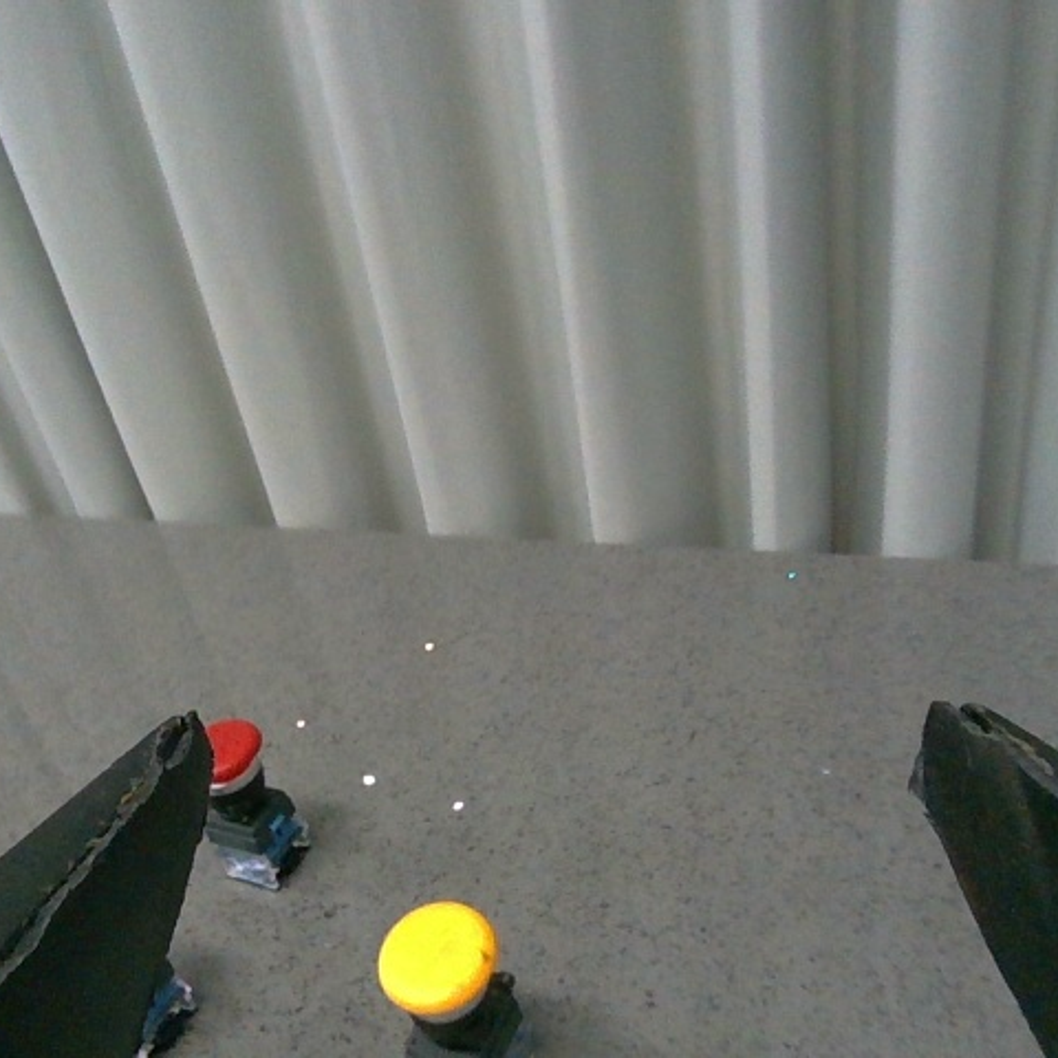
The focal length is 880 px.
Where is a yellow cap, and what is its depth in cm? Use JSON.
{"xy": [437, 953], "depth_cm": 28.1}
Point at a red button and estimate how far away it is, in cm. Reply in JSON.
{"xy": [236, 739], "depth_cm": 39.9}
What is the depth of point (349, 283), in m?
0.682
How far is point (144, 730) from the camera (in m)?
0.555
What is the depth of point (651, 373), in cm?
59.9
